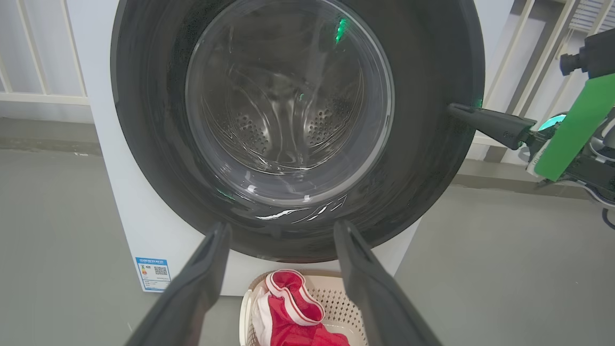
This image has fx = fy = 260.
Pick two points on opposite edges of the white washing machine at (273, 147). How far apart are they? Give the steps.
True span ≈ 55.4 cm
Edges: (101, 147), (468, 147)
Span in pixels = 468 - 101 = 367 px
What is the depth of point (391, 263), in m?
0.57
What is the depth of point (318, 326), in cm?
50.2
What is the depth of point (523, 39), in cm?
116.4
